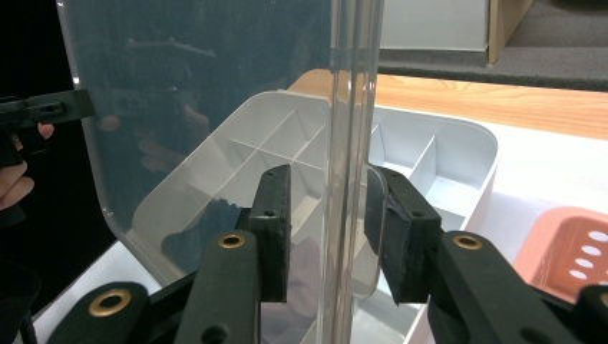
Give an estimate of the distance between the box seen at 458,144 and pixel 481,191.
75 millimetres
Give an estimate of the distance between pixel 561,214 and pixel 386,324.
143 millimetres
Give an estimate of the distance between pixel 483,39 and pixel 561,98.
1099 millimetres
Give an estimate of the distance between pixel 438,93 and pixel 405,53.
1199 millimetres
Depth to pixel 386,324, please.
244 millimetres
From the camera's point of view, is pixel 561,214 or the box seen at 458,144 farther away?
the box seen at 458,144
